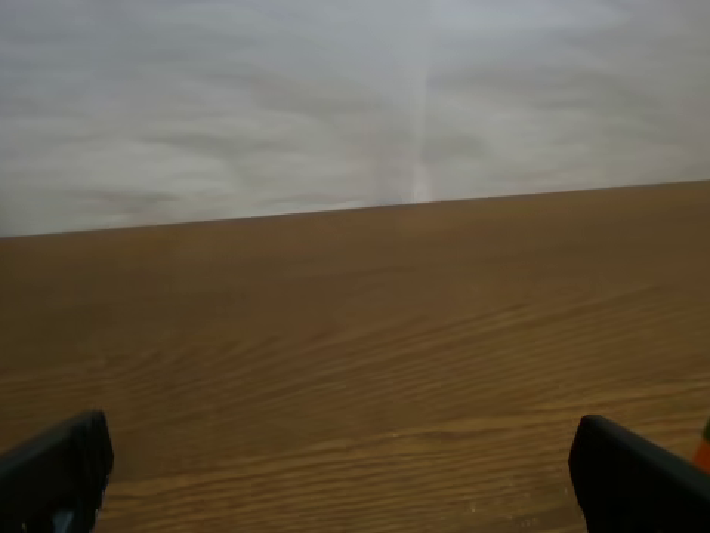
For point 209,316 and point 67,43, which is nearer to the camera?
point 209,316

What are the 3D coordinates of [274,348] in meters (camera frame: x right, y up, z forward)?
(-0.068, -0.069, 0.399)

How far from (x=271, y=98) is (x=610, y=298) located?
432 millimetres

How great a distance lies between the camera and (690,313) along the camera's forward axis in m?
0.461

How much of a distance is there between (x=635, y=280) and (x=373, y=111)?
0.357 m

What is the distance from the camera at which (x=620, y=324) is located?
44.1 centimetres

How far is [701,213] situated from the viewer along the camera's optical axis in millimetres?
678

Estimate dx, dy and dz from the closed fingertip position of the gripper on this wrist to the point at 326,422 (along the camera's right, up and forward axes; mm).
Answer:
(-17, -72, 234)

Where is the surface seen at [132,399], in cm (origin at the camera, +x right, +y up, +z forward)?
(-16.4, -9.7, 34.4)

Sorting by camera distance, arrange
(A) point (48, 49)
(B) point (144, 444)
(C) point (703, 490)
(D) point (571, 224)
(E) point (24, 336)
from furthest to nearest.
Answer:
(D) point (571, 224) → (A) point (48, 49) → (E) point (24, 336) → (B) point (144, 444) → (C) point (703, 490)

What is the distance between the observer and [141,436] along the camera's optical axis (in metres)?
0.314

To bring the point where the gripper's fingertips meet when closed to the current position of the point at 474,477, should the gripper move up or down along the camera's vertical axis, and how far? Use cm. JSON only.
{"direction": "down", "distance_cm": 9.3}

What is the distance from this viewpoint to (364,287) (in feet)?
1.599

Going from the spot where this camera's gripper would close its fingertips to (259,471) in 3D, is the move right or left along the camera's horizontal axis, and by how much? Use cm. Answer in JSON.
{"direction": "left", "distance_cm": 5.6}

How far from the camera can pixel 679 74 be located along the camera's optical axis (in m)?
0.691

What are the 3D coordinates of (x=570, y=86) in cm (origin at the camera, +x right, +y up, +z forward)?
(29.1, 24.4, 66.0)

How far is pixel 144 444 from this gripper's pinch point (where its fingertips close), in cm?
26.4

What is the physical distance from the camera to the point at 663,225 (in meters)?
0.639

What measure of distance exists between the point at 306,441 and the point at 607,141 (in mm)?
642

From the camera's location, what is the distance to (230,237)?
1.914 ft

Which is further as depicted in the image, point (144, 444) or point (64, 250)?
point (64, 250)

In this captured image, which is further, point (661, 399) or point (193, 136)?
point (193, 136)

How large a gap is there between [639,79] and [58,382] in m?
0.783

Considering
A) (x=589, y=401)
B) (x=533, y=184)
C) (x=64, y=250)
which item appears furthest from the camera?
(x=533, y=184)

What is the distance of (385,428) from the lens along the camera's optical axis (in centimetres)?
32.8

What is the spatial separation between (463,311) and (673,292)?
8.80 inches

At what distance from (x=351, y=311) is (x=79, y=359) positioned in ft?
0.769
